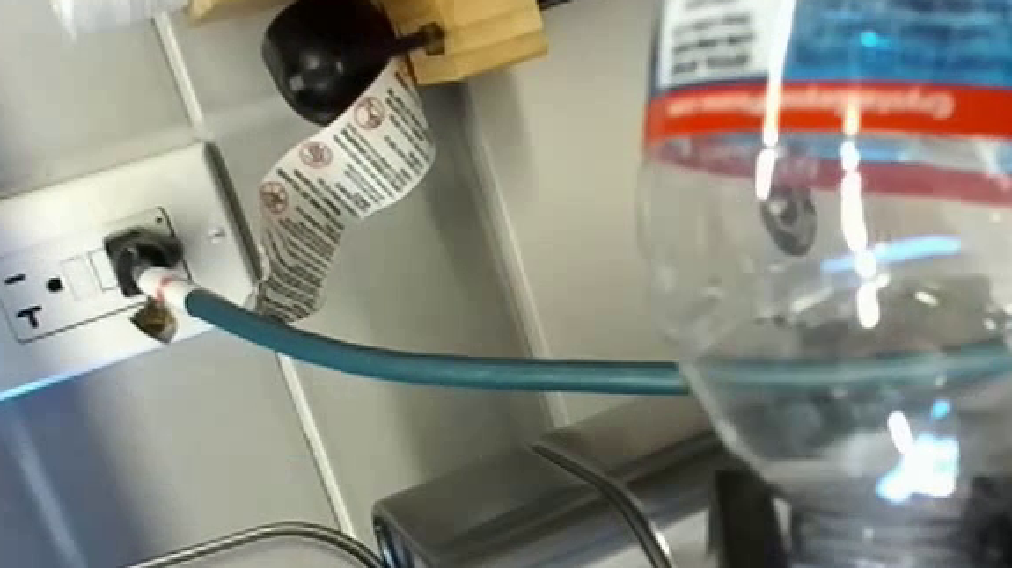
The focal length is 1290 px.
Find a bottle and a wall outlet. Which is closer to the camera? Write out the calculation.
Bottle: at (931, 99), depth: about 14.1 cm
Wall outlet: at (32, 310), depth: about 47.1 cm
Depths: 14.1 < 47.1
Answer: bottle
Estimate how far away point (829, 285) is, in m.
0.150
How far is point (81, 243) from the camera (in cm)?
47.1
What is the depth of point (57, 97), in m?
0.465
